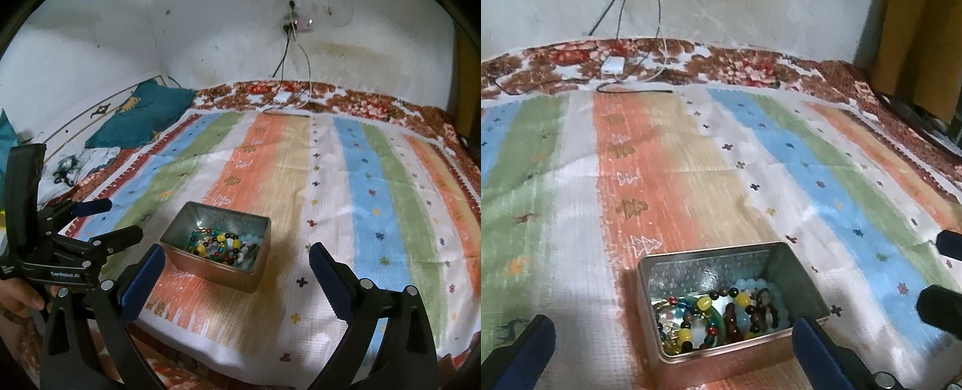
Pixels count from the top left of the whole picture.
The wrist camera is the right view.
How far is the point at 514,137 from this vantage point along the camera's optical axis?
0.458m

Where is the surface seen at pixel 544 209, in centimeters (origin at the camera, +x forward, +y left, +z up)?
(32.7, 22.4, -1.4)

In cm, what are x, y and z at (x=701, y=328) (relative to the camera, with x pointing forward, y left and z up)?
(25.2, 1.6, -12.3)

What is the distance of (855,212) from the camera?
1.560 feet

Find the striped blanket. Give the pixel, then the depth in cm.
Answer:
(501, 233), 27.8 cm

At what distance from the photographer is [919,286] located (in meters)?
0.354

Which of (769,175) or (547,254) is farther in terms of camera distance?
(769,175)

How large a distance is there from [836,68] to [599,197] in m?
1.235

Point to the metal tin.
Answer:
(731,354)

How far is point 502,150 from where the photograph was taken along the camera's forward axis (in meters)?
0.423

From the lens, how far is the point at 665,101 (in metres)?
0.686

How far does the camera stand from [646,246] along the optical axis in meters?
0.317

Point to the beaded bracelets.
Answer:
[716,314]

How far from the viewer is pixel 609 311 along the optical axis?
241 millimetres

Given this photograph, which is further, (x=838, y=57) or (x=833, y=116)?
(x=838, y=57)

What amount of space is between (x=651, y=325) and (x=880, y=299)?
0.949 feet

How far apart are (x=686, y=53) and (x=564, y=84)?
0.444 meters

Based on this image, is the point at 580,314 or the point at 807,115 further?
the point at 807,115

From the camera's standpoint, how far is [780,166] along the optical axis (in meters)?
0.522

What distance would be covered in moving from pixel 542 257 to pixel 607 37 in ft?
3.134
